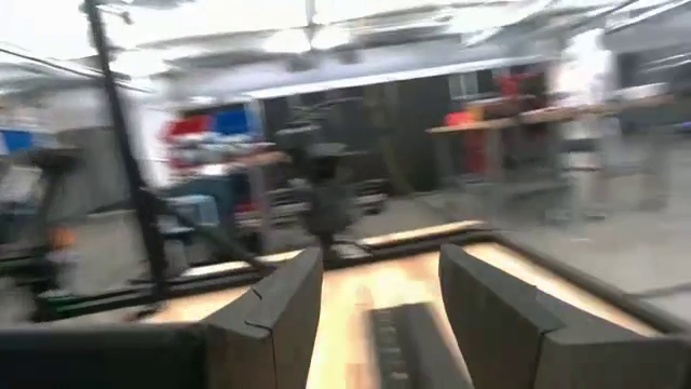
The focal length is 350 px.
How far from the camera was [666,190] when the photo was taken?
9.750 ft

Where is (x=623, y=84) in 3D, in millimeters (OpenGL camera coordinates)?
(2419, 977, -3039)

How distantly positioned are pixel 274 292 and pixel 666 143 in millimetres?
4042

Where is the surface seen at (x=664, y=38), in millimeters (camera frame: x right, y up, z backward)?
(2637, 1314, -2892)

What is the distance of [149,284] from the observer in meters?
0.72

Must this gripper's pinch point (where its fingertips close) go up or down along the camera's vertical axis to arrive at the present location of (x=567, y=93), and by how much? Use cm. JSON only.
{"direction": "up", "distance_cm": 96.2}

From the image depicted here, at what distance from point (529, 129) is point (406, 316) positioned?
3324 millimetres

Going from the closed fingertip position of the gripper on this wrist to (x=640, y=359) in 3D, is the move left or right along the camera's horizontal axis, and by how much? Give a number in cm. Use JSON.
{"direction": "right", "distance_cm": 2.5}

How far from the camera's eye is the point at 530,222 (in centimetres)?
292.1

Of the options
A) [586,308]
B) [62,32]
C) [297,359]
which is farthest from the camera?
[62,32]

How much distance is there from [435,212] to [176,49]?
3.25m

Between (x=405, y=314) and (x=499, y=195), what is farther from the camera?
(x=499, y=195)

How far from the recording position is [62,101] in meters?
3.11

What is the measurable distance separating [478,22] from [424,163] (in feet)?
5.34

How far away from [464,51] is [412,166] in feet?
4.65

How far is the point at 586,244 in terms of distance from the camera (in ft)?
7.69

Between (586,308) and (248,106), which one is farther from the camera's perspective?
(248,106)

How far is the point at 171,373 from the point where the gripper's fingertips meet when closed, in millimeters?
78

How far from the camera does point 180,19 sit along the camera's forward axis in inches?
136.24

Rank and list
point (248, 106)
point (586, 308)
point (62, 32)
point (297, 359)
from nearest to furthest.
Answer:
point (297, 359)
point (586, 308)
point (62, 32)
point (248, 106)

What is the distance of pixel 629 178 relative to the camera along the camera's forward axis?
302.0cm

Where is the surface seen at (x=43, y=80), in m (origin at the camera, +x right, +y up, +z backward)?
(-2.694, 1.021, -3.059)

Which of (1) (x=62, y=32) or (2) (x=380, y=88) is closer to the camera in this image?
(1) (x=62, y=32)

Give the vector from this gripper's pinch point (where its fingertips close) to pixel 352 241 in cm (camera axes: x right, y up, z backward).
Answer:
(-0.1, -8.2, -66.7)

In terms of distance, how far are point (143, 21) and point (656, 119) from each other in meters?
4.78

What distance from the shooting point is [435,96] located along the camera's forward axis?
3893mm

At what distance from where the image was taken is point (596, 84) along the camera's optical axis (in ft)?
10.12
